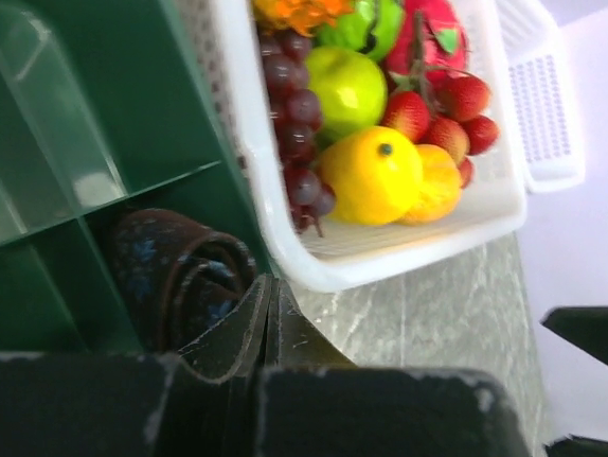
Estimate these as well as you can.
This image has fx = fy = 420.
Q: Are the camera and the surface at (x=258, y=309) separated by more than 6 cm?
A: yes
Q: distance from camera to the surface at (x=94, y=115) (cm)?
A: around 21.4 cm
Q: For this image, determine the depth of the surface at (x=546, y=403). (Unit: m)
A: around 0.706 m
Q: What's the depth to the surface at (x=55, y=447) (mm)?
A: around 29 mm
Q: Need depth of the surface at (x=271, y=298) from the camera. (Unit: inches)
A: around 4.7 in
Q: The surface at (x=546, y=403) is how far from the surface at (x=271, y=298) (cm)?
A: around 77.3 cm
